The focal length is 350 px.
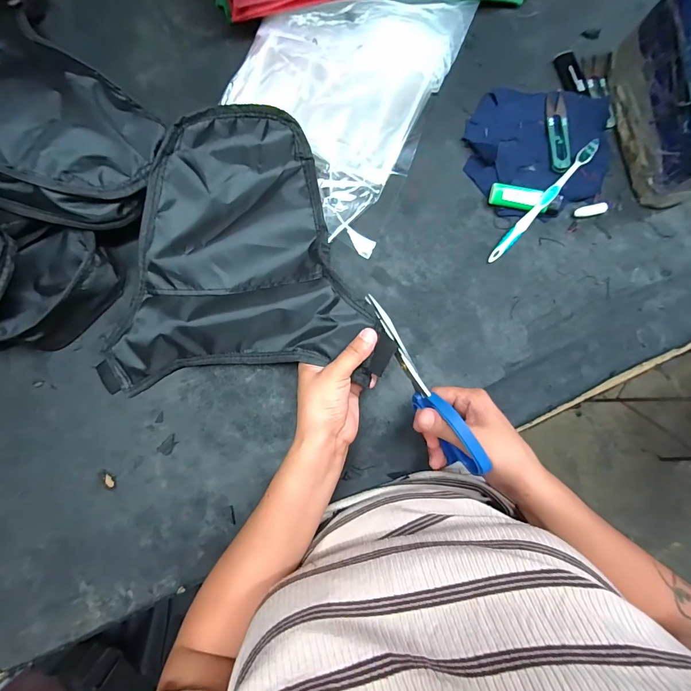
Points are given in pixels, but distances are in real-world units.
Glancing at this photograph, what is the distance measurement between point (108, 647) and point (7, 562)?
26.1cm

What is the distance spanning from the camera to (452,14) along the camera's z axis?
0.42 metres

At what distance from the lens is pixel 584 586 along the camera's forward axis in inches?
7.57

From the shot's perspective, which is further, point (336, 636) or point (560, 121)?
point (560, 121)

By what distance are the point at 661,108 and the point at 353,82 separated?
0.34m

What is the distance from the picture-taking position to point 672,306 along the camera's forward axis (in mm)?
405

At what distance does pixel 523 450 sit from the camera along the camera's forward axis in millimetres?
287

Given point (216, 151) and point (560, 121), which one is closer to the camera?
point (216, 151)

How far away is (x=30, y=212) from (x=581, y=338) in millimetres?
604

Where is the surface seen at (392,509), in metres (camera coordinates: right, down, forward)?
(0.040, 0.141, 0.295)

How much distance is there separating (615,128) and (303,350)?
473 millimetres

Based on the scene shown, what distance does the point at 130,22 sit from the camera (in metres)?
0.43

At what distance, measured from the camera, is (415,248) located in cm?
41.2

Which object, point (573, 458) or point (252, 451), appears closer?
point (252, 451)

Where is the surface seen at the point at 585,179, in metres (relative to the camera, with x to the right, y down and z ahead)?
(0.289, -0.199, 0.415)

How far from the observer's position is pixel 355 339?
0.32 meters

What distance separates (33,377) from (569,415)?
1.41 meters

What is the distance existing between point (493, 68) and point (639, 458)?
1.33 metres

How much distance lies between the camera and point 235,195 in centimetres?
37.6

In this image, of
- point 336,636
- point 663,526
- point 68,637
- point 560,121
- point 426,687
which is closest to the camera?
point 426,687

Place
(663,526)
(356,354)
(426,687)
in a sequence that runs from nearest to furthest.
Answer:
(426,687), (356,354), (663,526)

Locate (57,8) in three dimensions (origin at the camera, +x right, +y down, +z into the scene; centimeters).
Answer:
(-35.6, -41.5, 42.6)

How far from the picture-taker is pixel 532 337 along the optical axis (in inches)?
15.70
